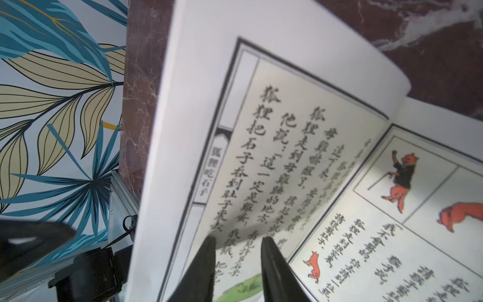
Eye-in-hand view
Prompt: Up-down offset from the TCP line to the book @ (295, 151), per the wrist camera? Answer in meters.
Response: Looks like 0.049 meters up.

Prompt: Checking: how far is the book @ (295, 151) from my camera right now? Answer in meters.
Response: 0.084 meters or so.

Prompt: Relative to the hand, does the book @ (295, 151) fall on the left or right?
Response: From what I can see, right.

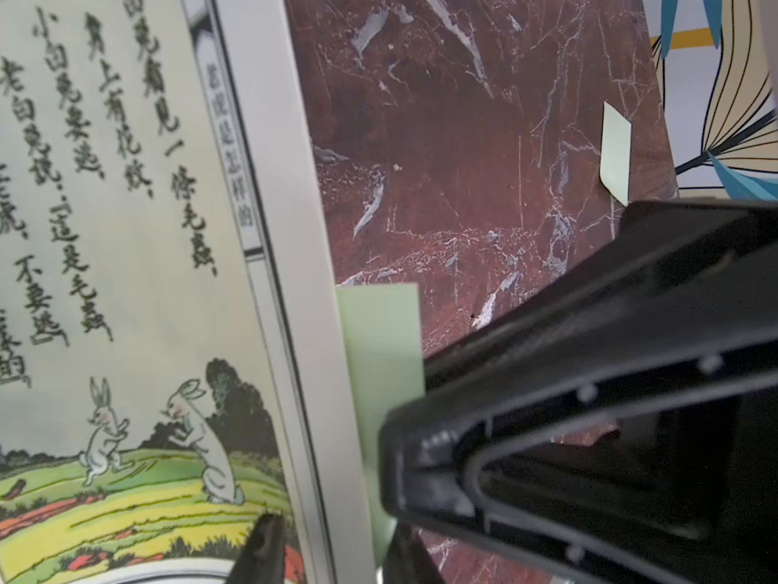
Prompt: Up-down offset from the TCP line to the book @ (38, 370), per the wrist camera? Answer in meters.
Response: Looks like 0.022 meters up.

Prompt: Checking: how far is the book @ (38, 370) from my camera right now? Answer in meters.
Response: 0.107 meters or so.

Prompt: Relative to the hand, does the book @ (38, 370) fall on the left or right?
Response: From what I can see, left.

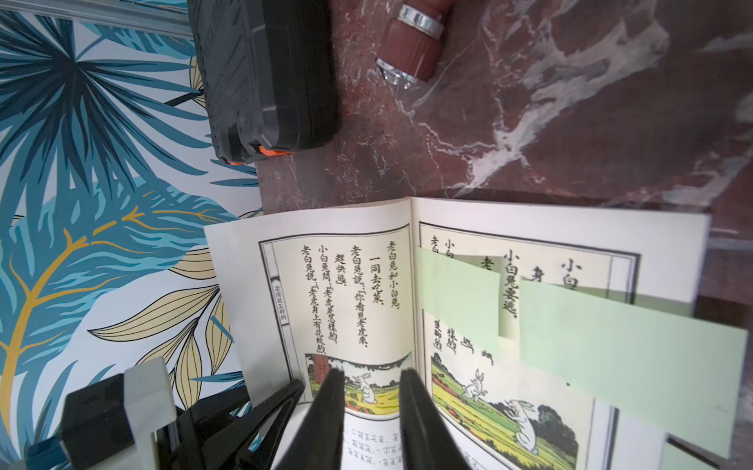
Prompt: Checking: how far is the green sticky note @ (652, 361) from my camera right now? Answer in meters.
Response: 0.119 meters or so.

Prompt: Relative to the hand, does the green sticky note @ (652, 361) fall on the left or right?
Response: From what I can see, right.

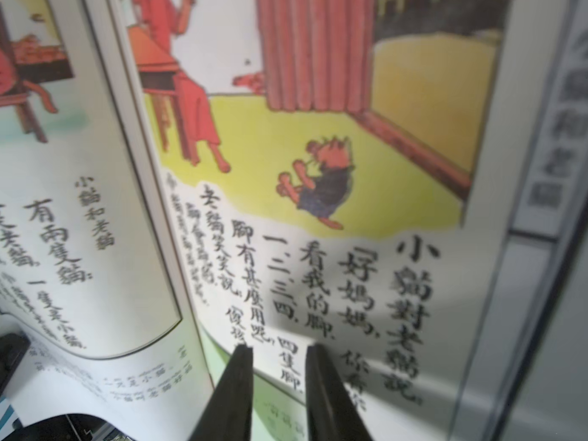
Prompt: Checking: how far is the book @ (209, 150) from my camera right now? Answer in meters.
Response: 0.083 meters or so.

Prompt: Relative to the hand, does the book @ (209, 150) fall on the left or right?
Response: From what I can see, left.

